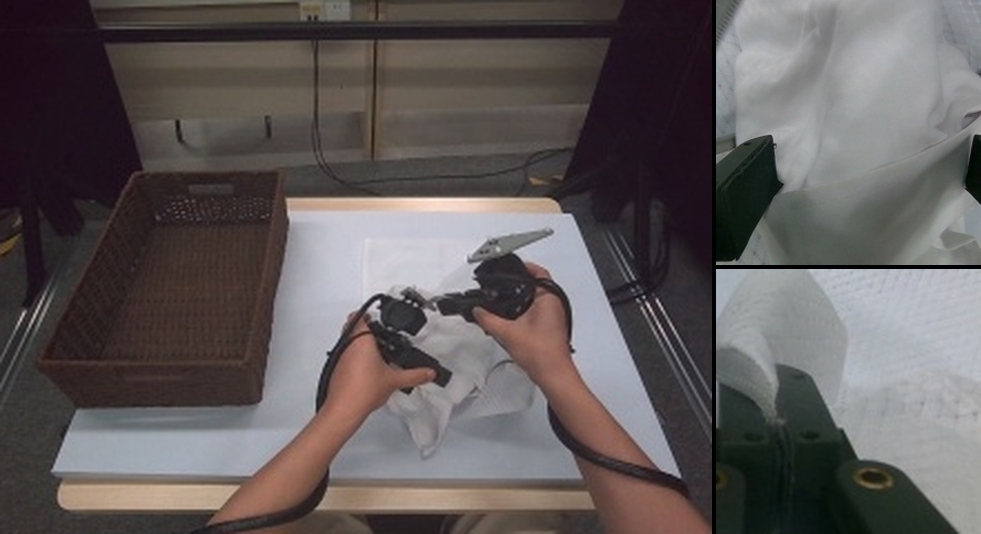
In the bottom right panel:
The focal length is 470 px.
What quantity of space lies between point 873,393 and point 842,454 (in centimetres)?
14.0

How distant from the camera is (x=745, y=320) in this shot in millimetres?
140

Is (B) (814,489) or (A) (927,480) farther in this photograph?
(A) (927,480)

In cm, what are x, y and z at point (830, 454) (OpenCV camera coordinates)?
(-0.4, 1.1, 10.2)

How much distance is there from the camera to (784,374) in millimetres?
132

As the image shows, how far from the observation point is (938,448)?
233mm

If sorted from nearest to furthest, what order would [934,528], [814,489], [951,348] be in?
[934,528]
[814,489]
[951,348]

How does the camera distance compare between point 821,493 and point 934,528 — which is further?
point 821,493

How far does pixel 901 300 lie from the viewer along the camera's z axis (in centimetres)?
27.4

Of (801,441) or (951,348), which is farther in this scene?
(951,348)

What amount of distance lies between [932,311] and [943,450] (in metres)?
0.081

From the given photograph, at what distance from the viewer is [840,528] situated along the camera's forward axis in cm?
8.8

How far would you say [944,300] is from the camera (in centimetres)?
27.7

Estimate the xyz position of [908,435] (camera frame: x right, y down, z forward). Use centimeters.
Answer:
(2.6, 1.5, 23.4)

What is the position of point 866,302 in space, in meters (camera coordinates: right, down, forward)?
(0.009, -0.055, 0.270)

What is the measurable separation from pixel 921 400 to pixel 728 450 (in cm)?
15.8

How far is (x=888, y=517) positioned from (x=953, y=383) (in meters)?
0.176

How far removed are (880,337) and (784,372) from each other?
0.443 ft

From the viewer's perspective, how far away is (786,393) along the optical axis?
0.121 meters

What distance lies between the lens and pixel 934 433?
237mm

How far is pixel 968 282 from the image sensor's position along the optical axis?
0.283 metres

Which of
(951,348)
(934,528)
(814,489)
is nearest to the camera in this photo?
(934,528)

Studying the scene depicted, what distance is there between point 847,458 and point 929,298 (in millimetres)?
188
